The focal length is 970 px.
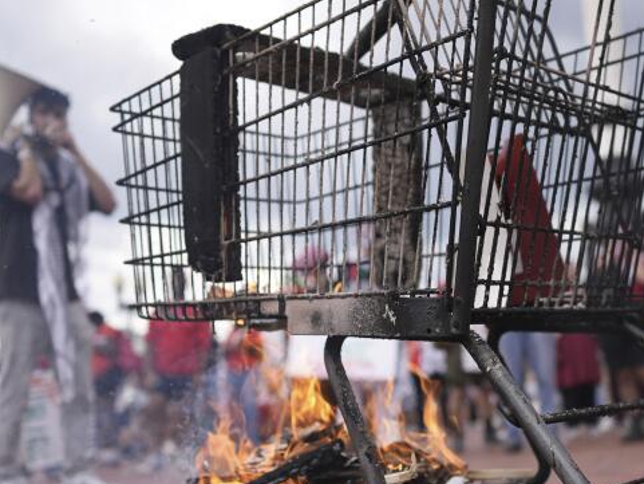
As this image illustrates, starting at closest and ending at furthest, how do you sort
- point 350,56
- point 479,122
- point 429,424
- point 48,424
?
point 479,122, point 350,56, point 429,424, point 48,424

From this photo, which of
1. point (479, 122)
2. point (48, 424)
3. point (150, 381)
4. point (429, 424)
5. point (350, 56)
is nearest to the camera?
point (479, 122)

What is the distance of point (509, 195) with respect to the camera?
2.54 m

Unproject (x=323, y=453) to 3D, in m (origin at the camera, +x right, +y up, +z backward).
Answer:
(0.01, -0.71, -3.25)

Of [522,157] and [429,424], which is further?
[429,424]

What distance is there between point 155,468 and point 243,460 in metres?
7.99

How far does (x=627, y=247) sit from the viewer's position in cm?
298

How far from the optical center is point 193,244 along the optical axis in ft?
10.8

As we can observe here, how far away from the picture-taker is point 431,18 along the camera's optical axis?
2690 millimetres

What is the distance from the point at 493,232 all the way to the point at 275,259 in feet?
2.67

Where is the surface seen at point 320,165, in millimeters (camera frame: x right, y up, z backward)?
(-1, 226, -2905)

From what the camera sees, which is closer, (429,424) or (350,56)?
(350,56)

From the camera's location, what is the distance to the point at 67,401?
6952mm

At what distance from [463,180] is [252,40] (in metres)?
1.08

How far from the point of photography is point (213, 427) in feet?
14.6

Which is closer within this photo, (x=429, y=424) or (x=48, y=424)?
(x=429, y=424)

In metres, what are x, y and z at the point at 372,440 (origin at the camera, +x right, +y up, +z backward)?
(0.15, -0.58, -2.81)

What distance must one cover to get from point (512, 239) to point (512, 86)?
0.40 meters

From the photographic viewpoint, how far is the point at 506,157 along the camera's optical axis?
8.34ft

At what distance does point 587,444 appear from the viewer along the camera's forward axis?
1034cm

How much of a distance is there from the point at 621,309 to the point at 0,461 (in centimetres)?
525

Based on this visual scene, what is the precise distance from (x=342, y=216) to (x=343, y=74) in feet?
1.43

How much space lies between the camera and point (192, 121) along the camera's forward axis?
330cm
